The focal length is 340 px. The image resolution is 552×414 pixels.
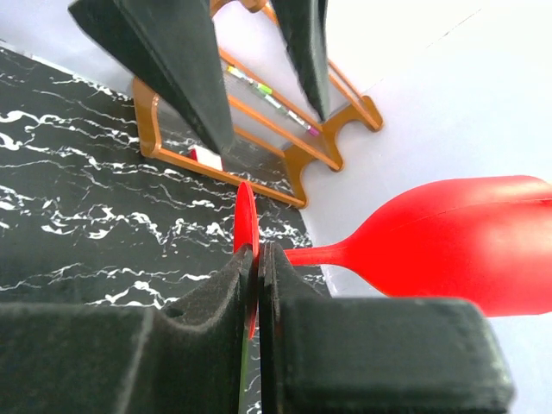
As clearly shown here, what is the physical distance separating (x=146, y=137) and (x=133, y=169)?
65mm

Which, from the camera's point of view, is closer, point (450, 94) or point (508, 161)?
point (508, 161)

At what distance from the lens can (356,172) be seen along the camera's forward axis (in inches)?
34.52

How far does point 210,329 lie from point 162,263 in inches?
18.61

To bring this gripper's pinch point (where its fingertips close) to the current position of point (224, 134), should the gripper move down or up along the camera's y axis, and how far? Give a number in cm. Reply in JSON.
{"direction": "up", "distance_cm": 5.2}

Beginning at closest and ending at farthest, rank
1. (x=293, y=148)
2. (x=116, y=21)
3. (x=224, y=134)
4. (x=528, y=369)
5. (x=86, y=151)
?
(x=116, y=21) → (x=224, y=134) → (x=86, y=151) → (x=528, y=369) → (x=293, y=148)

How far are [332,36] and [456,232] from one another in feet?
2.122

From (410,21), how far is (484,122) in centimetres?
26.7

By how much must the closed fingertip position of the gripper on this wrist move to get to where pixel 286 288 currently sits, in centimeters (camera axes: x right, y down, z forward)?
(1.1, 0.5, -5.7)

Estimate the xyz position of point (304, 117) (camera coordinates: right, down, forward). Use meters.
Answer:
(0.068, -0.230, 0.844)

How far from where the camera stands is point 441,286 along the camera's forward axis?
0.160 metres

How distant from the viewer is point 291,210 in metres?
0.896

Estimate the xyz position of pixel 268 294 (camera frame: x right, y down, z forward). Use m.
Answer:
(-0.002, 0.022, 0.091)

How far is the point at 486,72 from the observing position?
0.725m

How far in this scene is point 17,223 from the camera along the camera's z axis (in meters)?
0.377

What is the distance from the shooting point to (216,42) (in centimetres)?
16.5

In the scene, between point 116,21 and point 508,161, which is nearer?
point 116,21

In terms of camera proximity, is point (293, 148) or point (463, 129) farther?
point (293, 148)

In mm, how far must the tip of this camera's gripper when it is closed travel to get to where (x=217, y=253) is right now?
473

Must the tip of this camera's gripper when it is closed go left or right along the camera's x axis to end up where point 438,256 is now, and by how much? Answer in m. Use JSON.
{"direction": "right", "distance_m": 0.084}

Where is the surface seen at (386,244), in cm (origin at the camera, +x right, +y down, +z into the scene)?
(5.4, 1.7, 16.6)

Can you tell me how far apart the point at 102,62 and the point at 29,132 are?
216 mm

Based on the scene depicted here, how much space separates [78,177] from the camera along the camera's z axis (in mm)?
462

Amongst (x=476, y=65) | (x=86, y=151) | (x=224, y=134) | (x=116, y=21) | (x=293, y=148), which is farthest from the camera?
(x=293, y=148)

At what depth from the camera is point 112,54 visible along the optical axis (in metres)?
0.134

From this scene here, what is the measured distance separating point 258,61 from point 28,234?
0.512 metres

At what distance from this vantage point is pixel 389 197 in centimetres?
82.3
